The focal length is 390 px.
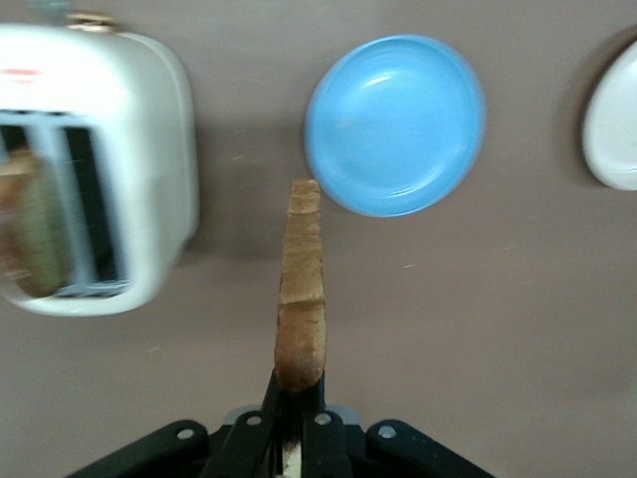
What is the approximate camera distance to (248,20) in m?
0.387

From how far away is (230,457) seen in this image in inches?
3.70

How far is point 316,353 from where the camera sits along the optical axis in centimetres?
13.0

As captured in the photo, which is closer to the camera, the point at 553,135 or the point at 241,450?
the point at 241,450

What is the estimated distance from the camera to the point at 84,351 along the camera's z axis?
0.532 meters

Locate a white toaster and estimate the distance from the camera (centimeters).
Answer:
[150,169], 29.6 centimeters

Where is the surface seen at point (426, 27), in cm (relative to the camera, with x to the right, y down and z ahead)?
(11.2, -23.1, 41.0)

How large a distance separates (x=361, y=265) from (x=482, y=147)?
0.699 feet

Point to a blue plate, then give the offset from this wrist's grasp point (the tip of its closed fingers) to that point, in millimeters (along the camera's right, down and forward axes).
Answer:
(395,123), offset (95, -199, 277)

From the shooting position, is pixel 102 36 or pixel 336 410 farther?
pixel 102 36

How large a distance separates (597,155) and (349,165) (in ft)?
1.043

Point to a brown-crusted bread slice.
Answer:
[301, 300]

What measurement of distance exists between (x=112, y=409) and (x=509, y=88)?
0.704 m

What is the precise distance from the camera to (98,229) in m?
0.319

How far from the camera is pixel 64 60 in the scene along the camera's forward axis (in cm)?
24.7

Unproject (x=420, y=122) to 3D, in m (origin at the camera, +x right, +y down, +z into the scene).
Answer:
(0.114, -0.138, 0.443)

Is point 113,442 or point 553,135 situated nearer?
point 553,135

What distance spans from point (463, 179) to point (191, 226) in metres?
0.342

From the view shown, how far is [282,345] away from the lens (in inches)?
5.12

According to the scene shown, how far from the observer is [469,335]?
0.604 metres
